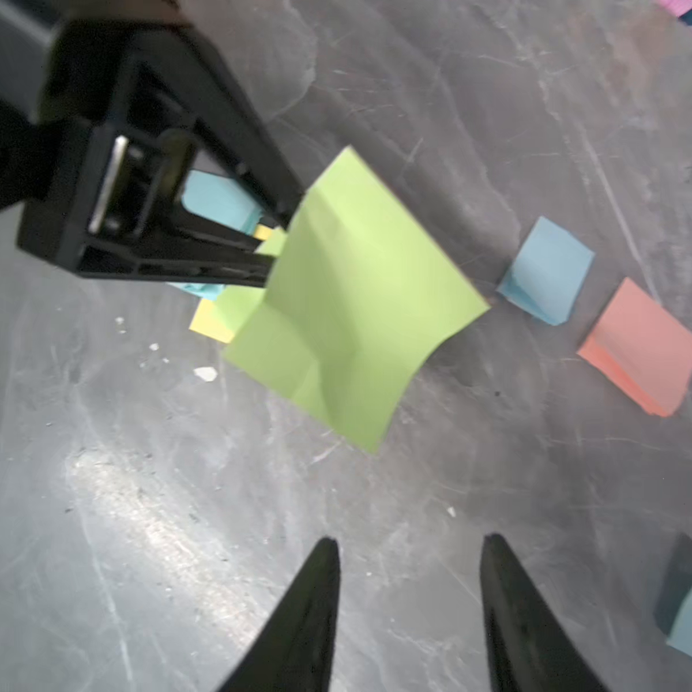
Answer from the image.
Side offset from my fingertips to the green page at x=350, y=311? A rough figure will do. 0.02 m to the left
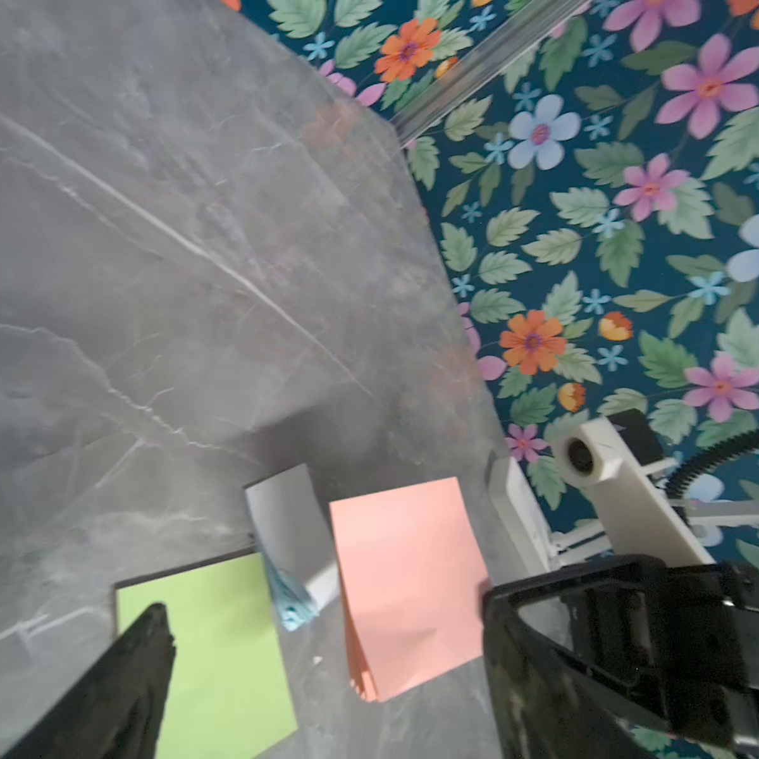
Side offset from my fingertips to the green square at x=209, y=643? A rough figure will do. 0.06 m to the left
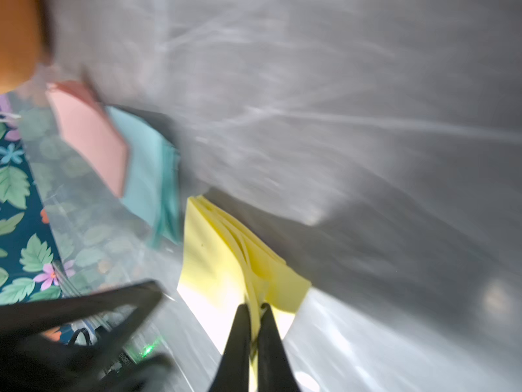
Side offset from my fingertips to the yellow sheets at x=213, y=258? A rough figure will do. 0.02 m to the left
